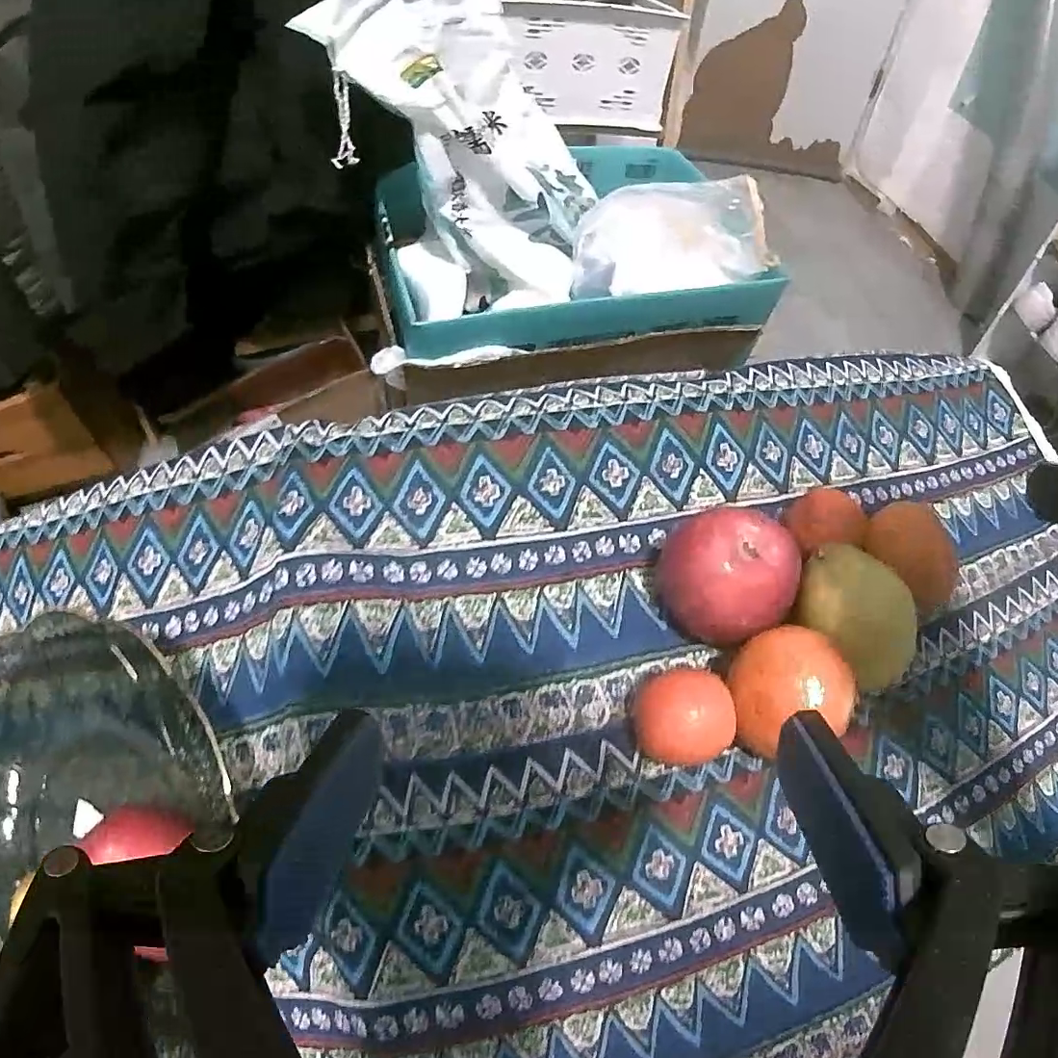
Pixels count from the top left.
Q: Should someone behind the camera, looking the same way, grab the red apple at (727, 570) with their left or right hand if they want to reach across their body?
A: left
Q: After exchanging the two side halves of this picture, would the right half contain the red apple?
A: no
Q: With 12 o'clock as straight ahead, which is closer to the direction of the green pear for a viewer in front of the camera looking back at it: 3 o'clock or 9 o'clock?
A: 9 o'clock
